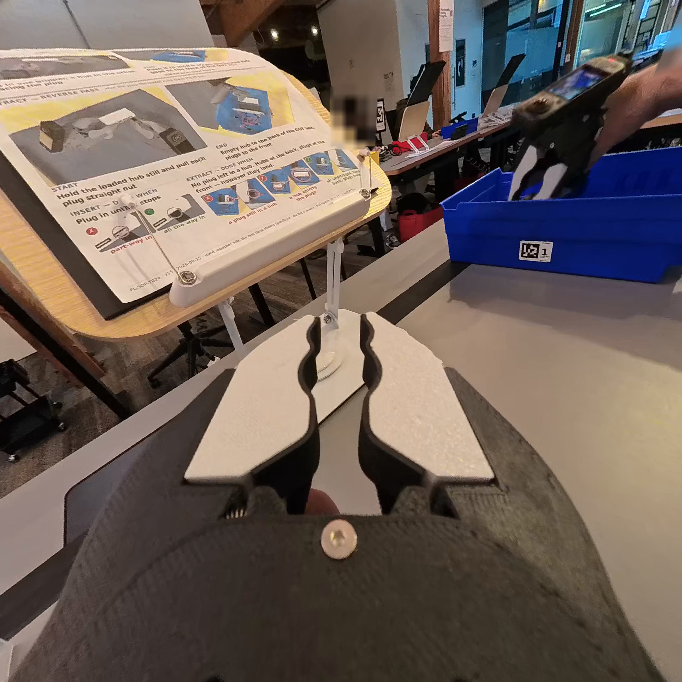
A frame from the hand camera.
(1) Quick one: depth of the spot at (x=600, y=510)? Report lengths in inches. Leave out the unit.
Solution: 7.3
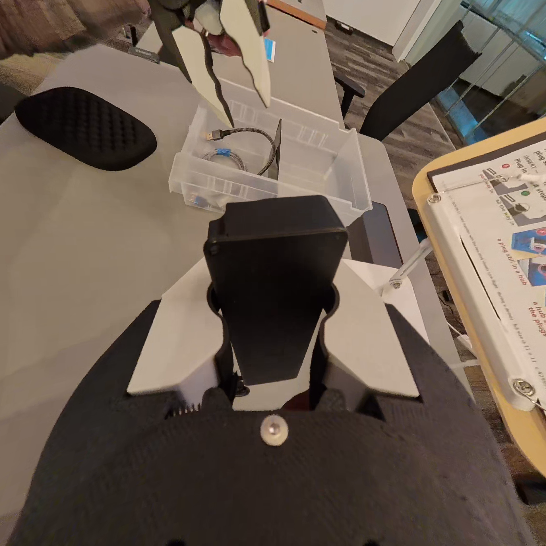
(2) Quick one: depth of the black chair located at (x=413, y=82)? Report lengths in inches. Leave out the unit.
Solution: 38.5
